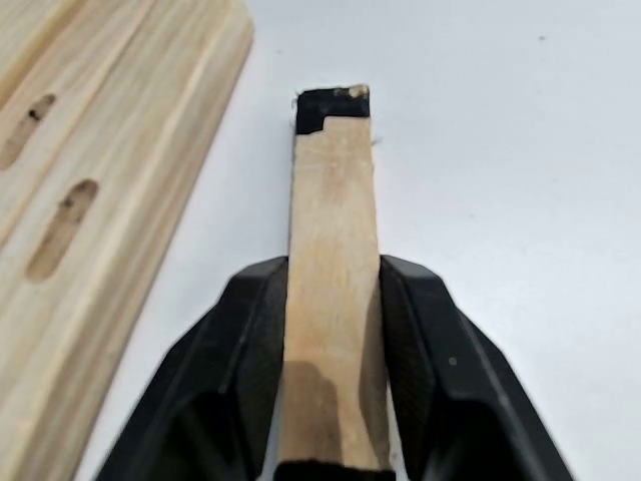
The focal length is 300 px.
Operator: Distance of the surface at x=377, y=323 from the lens (cm)?
Robot: 8.2
Operator: Distance of the surface at x=304, y=433 from the lens (cm)?
Robot: 7.2
Operator: Distance of the surface at x=390, y=174 from the lens (cm)?
Robot: 10.8
Operator: Distance of the surface at x=80, y=113 from the lens (cm)?
Robot: 10.6
Operator: Distance of the surface at x=82, y=54 from the lens (cm)?
Robot: 11.6
Operator: Distance of the surface at x=94, y=194 from the lens (cm)?
Robot: 9.5
Operator: At what distance from the camera does the surface at x=292, y=393 appear (cm)?
Robot: 7.6
Operator: How far off is the surface at x=390, y=174 from the surface at x=82, y=54 (cm)?
Robot: 12.7
